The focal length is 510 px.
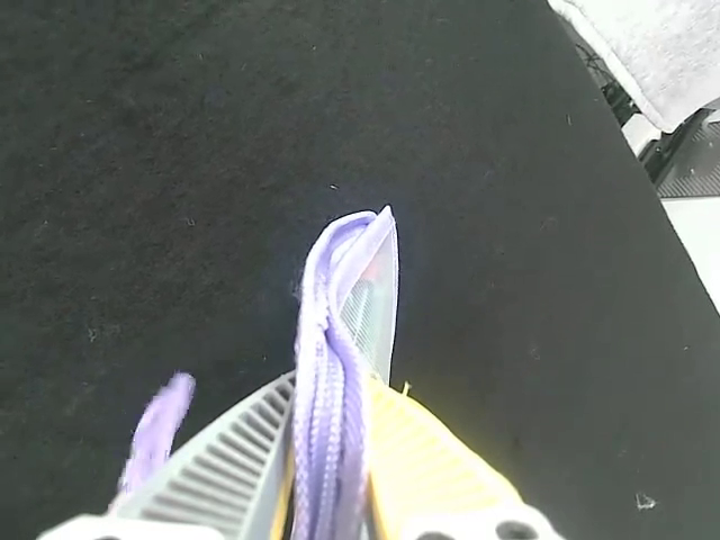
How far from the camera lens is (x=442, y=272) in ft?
1.184

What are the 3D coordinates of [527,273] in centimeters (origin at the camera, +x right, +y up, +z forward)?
(13.9, -0.6, 39.6)

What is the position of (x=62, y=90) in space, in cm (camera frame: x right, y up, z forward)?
(-13.9, 8.6, 25.0)

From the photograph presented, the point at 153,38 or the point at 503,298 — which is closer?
the point at 153,38

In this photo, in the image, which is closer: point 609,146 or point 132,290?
point 132,290

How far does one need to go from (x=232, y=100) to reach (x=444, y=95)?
147 millimetres

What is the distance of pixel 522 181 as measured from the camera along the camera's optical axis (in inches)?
15.18

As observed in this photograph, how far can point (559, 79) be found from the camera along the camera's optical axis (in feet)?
1.286

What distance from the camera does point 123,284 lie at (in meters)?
0.269

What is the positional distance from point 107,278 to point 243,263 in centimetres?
7.1

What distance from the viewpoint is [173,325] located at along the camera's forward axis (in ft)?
0.926

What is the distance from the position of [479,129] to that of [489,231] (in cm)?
7.3

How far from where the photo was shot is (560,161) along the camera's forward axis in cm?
40.1

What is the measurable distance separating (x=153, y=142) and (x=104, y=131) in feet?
0.078

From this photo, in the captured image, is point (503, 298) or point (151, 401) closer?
point (151, 401)

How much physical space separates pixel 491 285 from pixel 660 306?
0.668 feet

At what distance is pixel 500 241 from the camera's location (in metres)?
0.381

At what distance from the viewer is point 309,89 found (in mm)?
306

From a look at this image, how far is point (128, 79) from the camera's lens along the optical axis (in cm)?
26.3

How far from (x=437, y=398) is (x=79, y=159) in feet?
0.892

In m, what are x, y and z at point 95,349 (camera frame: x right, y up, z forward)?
(-0.131, -0.043, 0.266)
